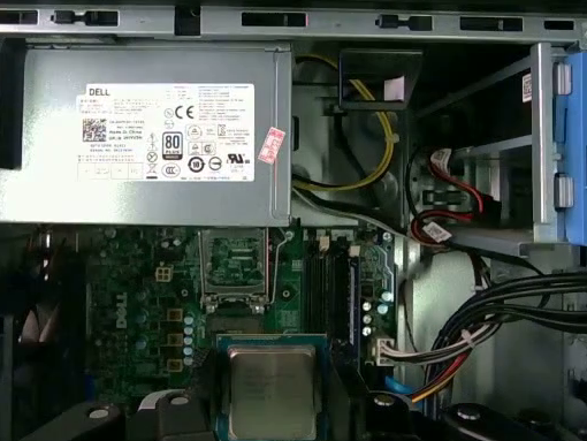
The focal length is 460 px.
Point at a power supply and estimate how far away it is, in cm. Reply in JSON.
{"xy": [144, 152], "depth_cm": 19.7}
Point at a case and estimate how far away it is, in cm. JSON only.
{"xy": [225, 18], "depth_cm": 18.9}
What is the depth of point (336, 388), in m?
0.128
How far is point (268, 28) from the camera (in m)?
0.190
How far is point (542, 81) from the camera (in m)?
0.196
